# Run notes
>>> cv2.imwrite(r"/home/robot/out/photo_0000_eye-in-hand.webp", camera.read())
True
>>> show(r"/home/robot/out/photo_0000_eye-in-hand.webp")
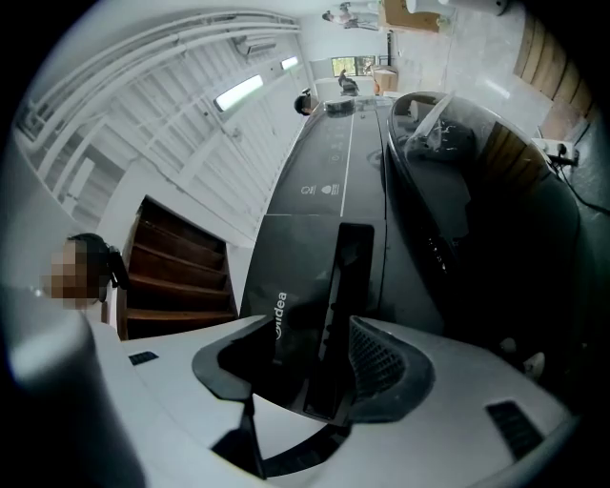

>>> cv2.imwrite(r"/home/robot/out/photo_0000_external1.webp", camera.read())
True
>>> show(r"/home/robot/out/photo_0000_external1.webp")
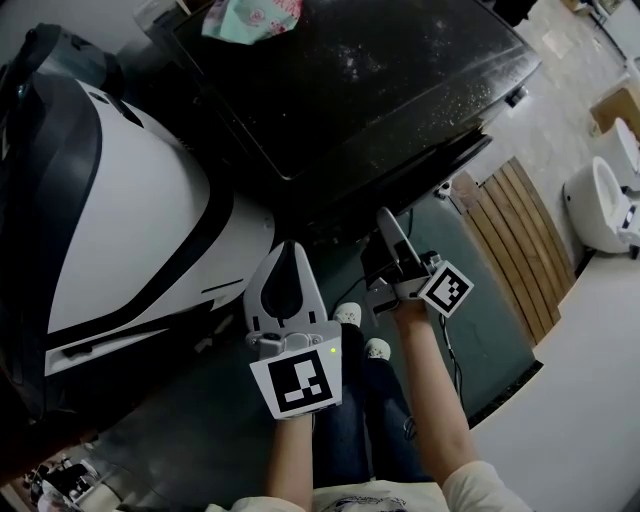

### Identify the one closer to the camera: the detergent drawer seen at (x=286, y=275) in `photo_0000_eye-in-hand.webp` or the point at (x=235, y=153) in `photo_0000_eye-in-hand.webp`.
detergent drawer seen at (x=286, y=275) in `photo_0000_eye-in-hand.webp`

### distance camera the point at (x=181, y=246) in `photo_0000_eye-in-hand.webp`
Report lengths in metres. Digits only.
1.28

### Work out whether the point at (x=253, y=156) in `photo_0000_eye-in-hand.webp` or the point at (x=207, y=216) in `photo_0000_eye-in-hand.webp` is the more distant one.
point at (x=253, y=156) in `photo_0000_eye-in-hand.webp`

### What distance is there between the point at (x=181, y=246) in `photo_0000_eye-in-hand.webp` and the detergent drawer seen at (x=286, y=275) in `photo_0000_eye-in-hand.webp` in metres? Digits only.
1.79

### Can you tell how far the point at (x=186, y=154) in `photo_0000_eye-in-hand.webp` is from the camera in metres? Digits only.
1.26

